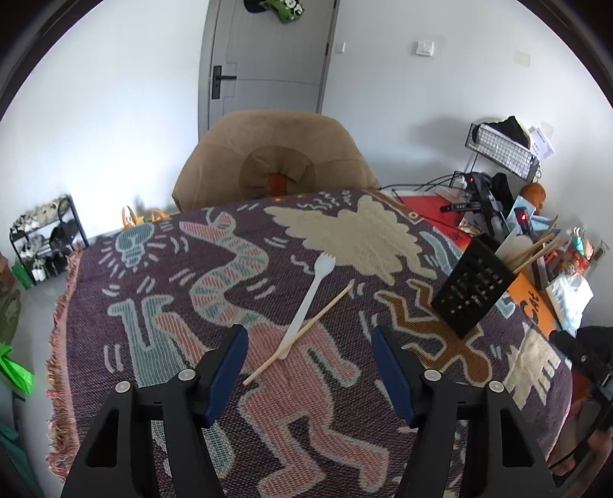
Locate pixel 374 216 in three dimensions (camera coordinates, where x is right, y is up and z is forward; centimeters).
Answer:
(13.3, 10.1, 46.0)

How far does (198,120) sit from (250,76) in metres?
0.428

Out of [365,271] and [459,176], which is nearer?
[365,271]

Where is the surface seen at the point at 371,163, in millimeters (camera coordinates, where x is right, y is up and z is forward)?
(357, 585, 1217)

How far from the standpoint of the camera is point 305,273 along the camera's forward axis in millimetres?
317

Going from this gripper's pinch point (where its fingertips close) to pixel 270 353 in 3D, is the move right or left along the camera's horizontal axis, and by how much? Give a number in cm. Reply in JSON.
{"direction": "left", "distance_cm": 3.8}

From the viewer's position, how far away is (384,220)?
1.487 ft

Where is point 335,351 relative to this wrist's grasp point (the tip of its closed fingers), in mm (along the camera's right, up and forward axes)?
(29, -54, 105)

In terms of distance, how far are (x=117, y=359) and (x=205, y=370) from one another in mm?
206

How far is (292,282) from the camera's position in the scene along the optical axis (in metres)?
0.301

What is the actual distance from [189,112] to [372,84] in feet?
3.591

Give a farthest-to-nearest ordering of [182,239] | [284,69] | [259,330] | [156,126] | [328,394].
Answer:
[284,69] → [156,126] → [182,239] → [259,330] → [328,394]

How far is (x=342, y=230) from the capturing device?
0.406 m

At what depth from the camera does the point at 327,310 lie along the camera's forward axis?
26.9 centimetres

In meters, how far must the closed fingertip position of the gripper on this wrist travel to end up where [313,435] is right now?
0.118

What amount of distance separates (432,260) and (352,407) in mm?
295

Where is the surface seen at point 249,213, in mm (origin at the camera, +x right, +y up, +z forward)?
(-106, 97, 411)

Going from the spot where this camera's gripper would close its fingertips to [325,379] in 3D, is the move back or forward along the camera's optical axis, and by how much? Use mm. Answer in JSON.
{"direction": "forward", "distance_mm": 80}

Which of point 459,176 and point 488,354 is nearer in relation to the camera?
point 488,354

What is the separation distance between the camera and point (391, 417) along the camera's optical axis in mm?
184

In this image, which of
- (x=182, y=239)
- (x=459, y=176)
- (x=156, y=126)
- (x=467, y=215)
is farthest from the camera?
(x=156, y=126)

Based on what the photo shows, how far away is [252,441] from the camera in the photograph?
0.156 metres

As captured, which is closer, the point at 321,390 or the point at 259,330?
the point at 321,390

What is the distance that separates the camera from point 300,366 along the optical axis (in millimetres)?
218

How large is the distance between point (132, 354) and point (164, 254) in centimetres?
16.4

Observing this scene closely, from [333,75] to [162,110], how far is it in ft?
3.737

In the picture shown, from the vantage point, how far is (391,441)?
0.543 feet
